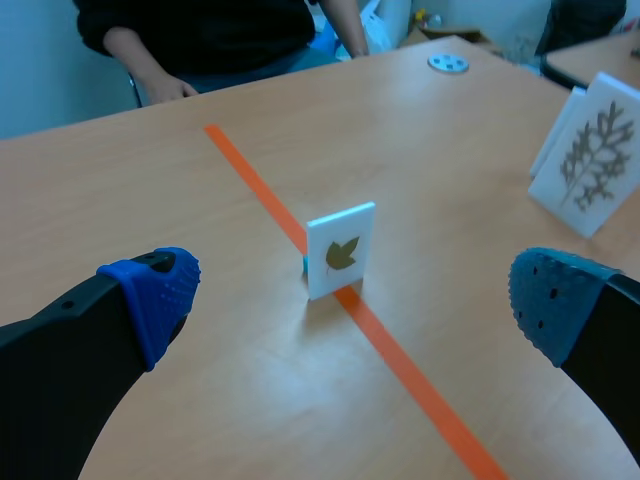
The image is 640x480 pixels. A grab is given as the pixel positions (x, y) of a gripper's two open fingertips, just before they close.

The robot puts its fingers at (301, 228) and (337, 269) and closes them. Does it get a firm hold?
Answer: Yes

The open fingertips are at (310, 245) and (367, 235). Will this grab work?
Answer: No

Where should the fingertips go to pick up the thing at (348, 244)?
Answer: [[295, 262], [377, 220]]

